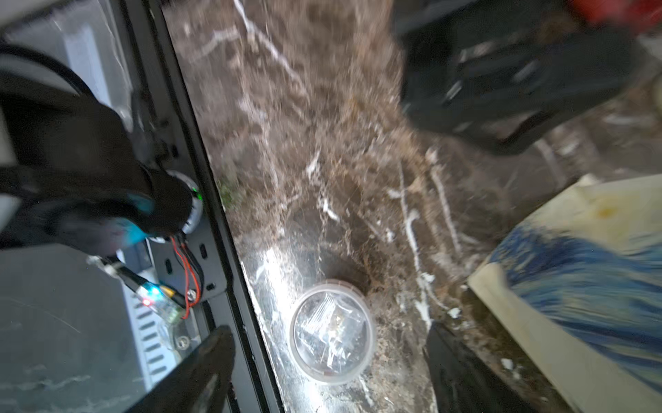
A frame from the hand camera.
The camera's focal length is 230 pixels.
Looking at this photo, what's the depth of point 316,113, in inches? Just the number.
10.3
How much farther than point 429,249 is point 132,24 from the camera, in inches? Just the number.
2.1
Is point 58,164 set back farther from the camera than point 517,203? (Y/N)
N.
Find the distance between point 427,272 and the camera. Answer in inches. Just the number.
9.3
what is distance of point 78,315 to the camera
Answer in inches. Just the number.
9.9
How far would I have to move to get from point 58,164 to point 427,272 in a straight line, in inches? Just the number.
11.0
